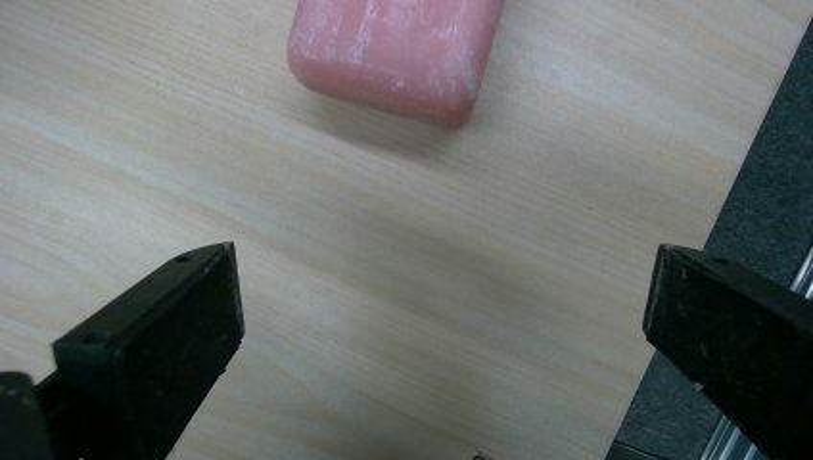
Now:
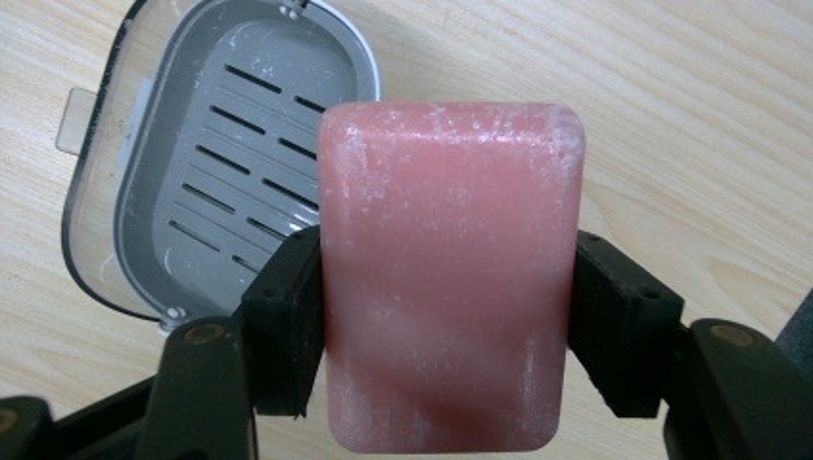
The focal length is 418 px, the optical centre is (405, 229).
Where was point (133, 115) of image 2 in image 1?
out of view
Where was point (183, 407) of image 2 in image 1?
on the gripper
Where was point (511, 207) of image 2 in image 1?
out of view
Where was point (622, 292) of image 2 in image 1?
on the gripper
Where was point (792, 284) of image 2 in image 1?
out of view
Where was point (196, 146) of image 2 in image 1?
out of view
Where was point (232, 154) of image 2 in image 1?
out of view
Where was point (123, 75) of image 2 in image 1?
out of view
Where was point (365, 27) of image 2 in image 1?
out of view
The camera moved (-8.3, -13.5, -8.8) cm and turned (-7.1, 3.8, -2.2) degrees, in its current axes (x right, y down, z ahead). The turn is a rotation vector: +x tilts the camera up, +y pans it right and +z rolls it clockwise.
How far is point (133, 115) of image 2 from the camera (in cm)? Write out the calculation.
Match in image 1: out of view, so can't triangulate
Depth ≈ 14.7 cm
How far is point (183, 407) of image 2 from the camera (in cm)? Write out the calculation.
Match in image 1: it moves with the camera, so can't triangulate
Depth ≈ 5.2 cm
